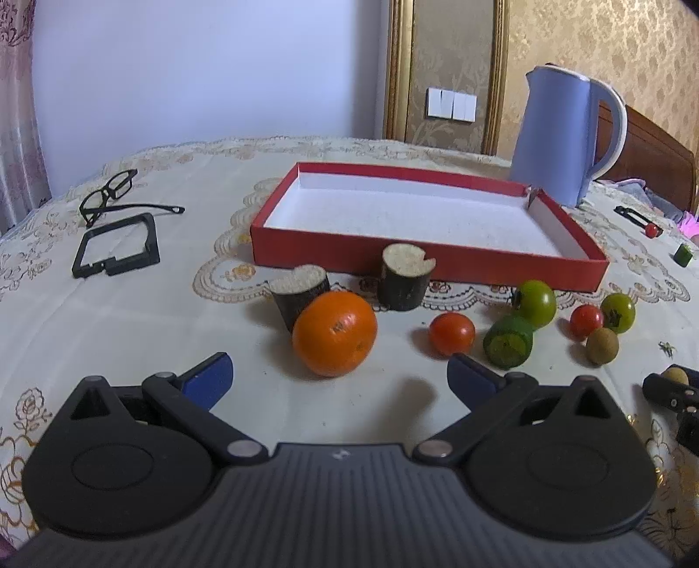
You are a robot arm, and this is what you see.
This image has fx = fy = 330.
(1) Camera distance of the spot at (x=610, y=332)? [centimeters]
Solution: 16.0 centimeters
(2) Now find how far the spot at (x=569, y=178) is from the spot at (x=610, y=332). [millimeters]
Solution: 372 millimeters
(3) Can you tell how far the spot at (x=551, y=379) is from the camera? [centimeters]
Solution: 16.0 centimeters
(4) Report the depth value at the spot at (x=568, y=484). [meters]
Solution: 0.040 meters
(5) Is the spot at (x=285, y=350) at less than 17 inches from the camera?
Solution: Yes
